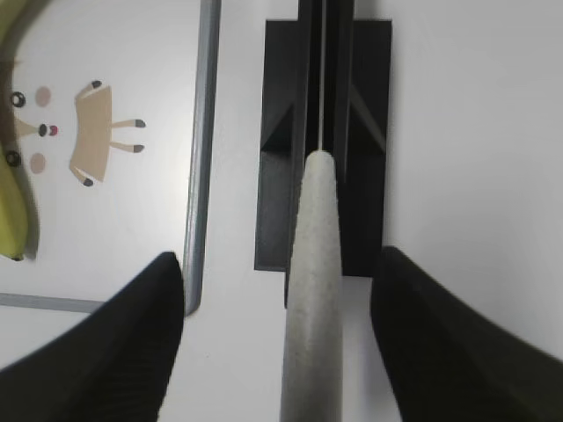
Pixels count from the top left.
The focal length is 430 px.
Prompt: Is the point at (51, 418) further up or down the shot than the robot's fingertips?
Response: down

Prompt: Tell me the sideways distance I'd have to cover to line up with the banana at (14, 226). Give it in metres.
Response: 0.156 metres to the left

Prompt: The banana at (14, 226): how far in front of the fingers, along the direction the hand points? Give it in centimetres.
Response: 13.5 centimetres

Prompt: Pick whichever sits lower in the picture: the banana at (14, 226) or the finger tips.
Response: the finger tips

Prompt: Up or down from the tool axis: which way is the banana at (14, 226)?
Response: down

